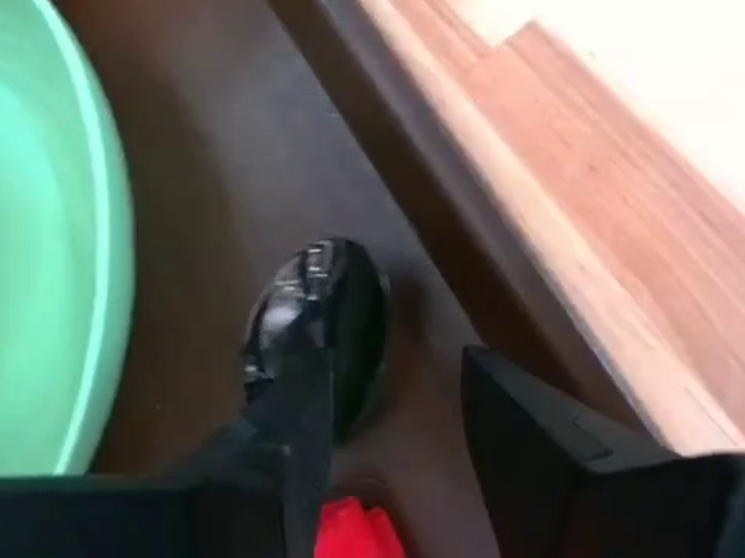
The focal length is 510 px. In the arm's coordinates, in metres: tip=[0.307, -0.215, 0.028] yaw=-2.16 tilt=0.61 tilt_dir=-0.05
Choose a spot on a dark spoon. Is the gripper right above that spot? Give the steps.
Dark spoon: at (323, 310)
Where the gripper would land: (424, 364)
Error right in the picture ≈ -0.019 m
Error up in the picture ≈ 0.014 m
Picture right, in the arm's axes = (cos(yaw), sin(yaw)) = (cos(-2.16), sin(-2.16)) = (-0.556, -0.831)
Picture up, in the arm's axes = (-sin(yaw), cos(yaw)) = (0.831, -0.556)
Move = error right × picture right + error up × picture up = -0.019 × (-0.556, -0.831) + 0.014 × (0.831, -0.556) = (0.022, 0.008) m
Target = tip + move = (0.307, -0.215) + (0.022, 0.008) = (0.329, -0.207) m
Distance to move = √(0.022² + 0.008²) = 0.023 m
Lined up (within 0.02 m)? 0.023 ≥ 0.02, so no
